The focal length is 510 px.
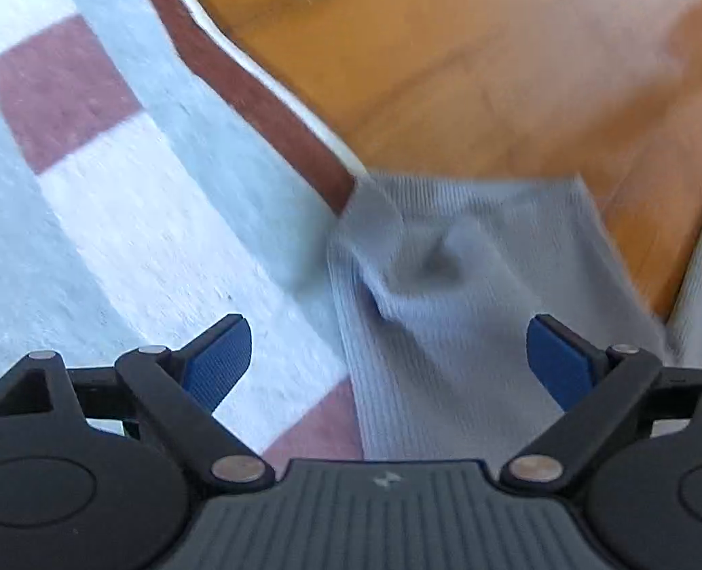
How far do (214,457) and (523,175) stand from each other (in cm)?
24.9

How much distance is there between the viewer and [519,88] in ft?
0.95

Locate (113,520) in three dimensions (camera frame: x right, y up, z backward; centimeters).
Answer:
(-3.1, -3.1, -5.5)

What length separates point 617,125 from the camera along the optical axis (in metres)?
0.32

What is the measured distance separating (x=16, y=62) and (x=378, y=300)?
0.21 m

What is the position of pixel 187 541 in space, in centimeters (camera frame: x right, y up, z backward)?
(-2.0, -3.2, -5.5)

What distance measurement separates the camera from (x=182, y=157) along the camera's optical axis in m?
0.21

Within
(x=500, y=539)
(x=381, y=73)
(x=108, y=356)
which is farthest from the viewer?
(x=381, y=73)

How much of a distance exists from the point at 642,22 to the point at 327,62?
352 mm

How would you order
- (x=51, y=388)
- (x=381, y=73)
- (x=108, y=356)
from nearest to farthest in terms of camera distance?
(x=51, y=388) → (x=108, y=356) → (x=381, y=73)

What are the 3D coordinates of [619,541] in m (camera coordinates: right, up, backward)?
(0.031, -0.032, -0.049)

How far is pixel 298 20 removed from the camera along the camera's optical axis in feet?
0.82

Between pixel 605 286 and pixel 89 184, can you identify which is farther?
pixel 605 286

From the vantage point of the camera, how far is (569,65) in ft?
1.04

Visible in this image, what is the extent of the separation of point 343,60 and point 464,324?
5.89 inches

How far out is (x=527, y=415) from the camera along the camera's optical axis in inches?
9.05

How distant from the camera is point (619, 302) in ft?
0.89

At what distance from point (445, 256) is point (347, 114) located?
0.09 meters

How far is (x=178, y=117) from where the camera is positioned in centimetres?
21.5

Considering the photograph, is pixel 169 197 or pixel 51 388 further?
pixel 169 197

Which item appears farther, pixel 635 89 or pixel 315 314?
pixel 635 89

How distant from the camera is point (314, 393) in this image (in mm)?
207

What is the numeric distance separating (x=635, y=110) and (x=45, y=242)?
393 millimetres
